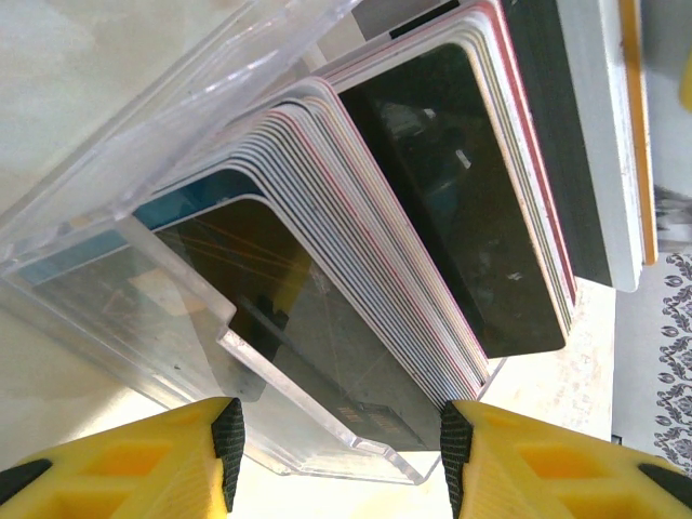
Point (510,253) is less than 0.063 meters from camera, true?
nope
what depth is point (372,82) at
about 0.061 meters
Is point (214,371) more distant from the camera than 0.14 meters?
nope
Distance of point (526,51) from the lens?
about 0.082 meters
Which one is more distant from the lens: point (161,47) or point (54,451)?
point (161,47)
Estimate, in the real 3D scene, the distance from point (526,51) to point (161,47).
about 0.078 meters
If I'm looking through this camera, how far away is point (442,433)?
about 0.093 meters
